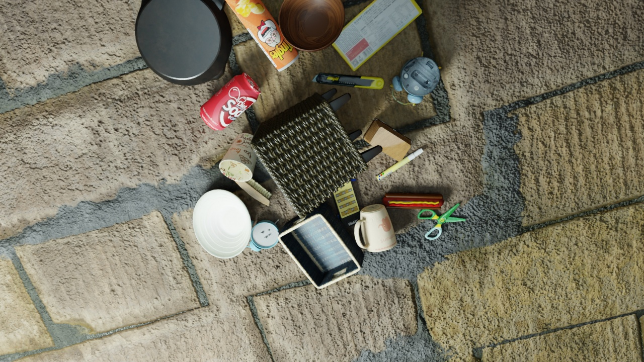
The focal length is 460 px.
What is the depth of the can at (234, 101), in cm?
109.4
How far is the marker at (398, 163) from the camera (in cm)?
116.0
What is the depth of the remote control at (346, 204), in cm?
118.2
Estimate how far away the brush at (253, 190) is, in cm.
117.1
